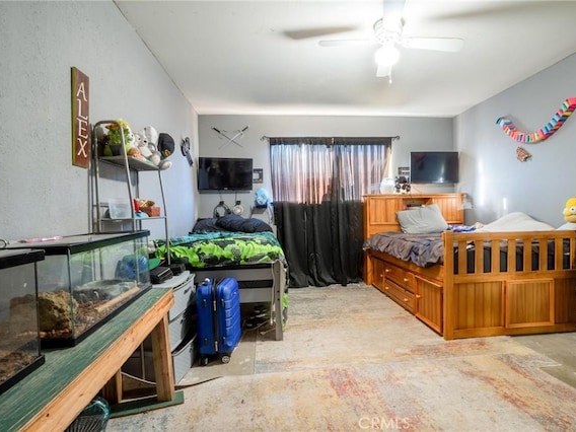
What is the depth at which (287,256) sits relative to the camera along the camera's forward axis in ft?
13.1

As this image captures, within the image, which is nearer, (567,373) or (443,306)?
(567,373)

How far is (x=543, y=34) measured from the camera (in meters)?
2.20

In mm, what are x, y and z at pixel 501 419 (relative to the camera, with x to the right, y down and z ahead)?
(1070, 1017, 1353)

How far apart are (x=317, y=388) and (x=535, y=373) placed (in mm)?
1391

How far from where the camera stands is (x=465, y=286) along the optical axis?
2.24m

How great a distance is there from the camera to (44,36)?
1292 mm

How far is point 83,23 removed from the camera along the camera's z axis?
61.9 inches

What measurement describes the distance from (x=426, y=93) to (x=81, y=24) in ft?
11.2

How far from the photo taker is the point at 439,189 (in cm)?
431

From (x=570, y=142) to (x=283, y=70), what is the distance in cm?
282

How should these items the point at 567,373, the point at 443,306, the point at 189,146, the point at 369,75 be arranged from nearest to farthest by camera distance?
1. the point at 567,373
2. the point at 443,306
3. the point at 369,75
4. the point at 189,146

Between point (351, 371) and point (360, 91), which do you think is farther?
point (360, 91)

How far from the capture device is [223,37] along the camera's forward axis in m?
2.25

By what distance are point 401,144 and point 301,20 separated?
2788 mm

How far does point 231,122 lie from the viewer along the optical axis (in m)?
4.14

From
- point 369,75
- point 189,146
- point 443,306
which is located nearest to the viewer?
point 443,306

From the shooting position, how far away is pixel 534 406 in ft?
4.69

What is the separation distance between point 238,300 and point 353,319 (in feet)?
3.91

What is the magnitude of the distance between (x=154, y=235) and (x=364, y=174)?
2.96 metres

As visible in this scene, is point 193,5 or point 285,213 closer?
point 193,5

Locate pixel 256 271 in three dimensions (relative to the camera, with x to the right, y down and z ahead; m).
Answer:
(-0.26, 0.45, 2.29)

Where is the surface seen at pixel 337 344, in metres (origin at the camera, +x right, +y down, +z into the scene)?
(0.40, 1.03, 2.22)
